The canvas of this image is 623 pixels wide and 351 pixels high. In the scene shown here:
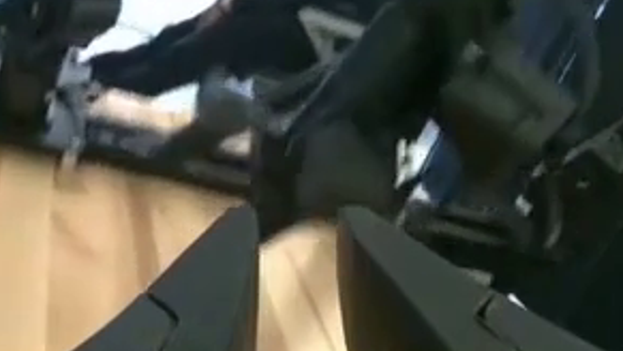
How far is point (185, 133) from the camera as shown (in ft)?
2.134

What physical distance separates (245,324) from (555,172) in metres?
0.799

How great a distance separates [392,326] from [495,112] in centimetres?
35.3

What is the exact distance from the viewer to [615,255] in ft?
8.085

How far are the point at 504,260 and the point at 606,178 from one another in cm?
14.4

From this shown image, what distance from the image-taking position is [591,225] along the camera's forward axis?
0.834m

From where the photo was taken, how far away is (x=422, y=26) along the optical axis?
0.420 m

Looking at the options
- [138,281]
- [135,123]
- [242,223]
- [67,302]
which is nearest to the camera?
[242,223]

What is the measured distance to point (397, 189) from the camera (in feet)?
1.432

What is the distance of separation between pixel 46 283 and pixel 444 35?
30.7 centimetres

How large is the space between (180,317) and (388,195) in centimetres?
36.3

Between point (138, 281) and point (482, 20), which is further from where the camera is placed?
point (138, 281)

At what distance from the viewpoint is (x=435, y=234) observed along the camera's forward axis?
784 mm

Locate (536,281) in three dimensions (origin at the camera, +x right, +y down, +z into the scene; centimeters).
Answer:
(26.1, 12.3, 85.9)

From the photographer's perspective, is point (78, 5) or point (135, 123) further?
point (135, 123)

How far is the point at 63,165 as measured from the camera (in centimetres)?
59.7

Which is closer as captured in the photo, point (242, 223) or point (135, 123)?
point (242, 223)

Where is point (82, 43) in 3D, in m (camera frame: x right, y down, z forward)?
(-0.196, -0.112, 0.570)

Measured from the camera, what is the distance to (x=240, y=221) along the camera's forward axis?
10.0cm

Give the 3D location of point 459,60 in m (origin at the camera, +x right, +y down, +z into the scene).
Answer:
(0.087, -0.069, 0.421)

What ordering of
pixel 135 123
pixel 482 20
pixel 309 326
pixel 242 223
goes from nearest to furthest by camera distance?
1. pixel 242 223
2. pixel 482 20
3. pixel 309 326
4. pixel 135 123

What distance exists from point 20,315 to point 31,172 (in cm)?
17.8

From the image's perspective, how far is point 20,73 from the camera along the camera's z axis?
1.889 ft
